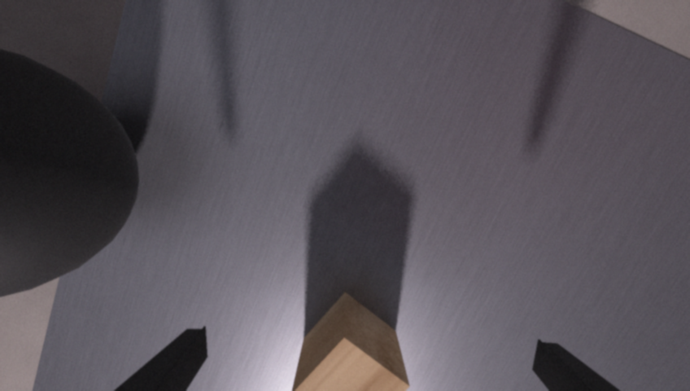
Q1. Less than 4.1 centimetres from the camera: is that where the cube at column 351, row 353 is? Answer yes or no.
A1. No.

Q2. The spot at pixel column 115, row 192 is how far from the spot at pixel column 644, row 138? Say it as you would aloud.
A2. Eighteen centimetres.

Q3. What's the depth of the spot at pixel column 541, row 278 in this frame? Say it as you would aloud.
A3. Twelve centimetres.

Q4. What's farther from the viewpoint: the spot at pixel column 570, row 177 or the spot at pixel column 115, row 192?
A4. The spot at pixel column 570, row 177.

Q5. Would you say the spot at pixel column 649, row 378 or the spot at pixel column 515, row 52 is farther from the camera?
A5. The spot at pixel column 649, row 378.

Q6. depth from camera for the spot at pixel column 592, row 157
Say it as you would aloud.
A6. Eleven centimetres.

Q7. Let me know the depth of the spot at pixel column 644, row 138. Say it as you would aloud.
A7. Eleven centimetres.

